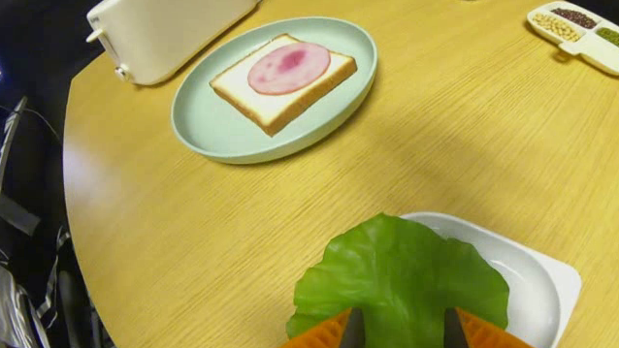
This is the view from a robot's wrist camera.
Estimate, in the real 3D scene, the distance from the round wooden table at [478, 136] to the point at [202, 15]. about 382 millimetres
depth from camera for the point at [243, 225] about 237 millimetres
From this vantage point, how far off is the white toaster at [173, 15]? about 323 millimetres
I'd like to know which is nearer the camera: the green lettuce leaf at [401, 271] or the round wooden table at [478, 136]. the green lettuce leaf
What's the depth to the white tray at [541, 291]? about 139 millimetres
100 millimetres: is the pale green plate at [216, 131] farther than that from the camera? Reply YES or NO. YES
